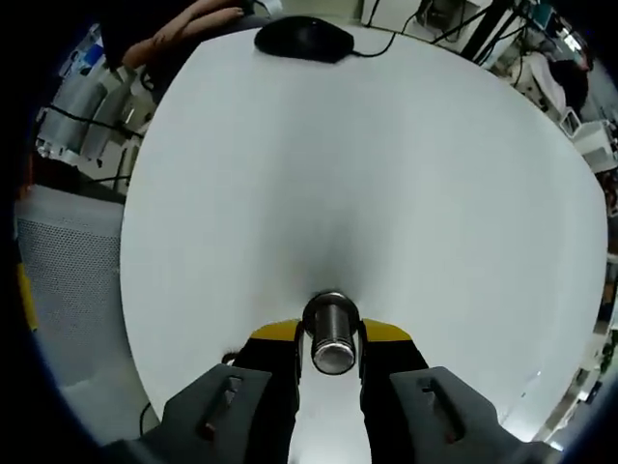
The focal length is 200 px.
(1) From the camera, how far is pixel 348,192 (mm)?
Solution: It's 148 millimeters away.
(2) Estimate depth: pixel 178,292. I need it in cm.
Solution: I'd estimate 14.6 centimeters.
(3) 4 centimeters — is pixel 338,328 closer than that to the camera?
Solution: No
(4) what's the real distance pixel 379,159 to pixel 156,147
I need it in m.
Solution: I'd say 0.231 meters.
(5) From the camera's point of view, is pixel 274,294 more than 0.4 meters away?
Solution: No
